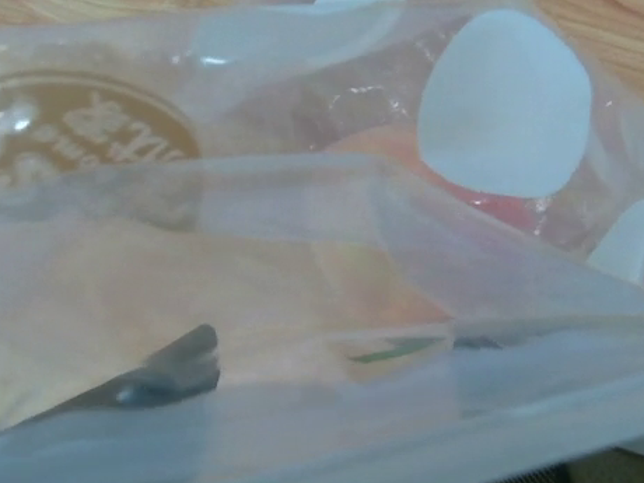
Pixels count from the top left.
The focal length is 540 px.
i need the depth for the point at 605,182 Roughly 211 mm from the viewpoint.
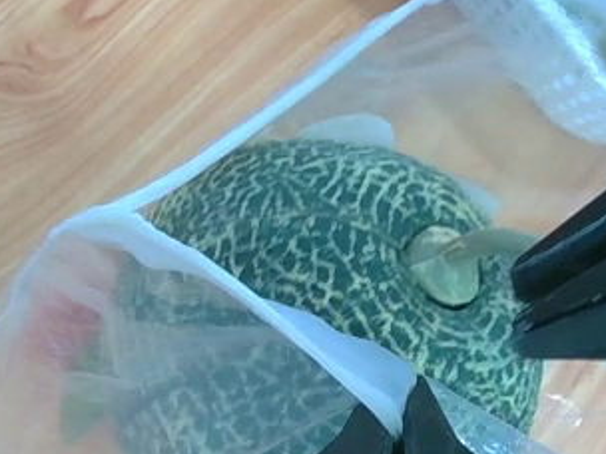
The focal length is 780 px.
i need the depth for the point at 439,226 Roughly 182 mm from the viewpoint.
